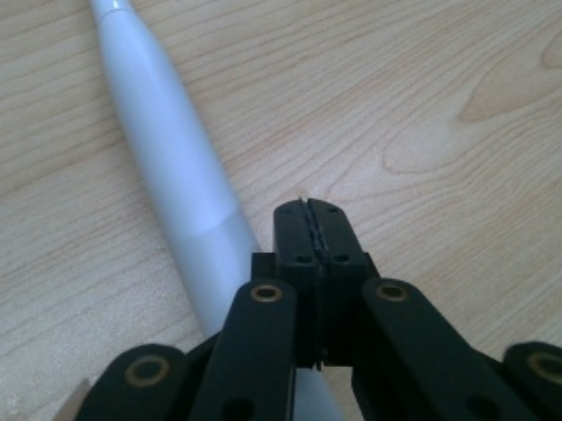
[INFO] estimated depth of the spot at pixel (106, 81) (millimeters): 133
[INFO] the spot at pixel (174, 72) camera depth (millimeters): 135
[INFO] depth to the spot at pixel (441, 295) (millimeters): 132
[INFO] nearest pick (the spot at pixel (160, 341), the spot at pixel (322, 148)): spot at pixel (160, 341)
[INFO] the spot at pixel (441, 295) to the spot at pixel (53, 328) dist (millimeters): 125
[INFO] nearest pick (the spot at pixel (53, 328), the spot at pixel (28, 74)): spot at pixel (53, 328)
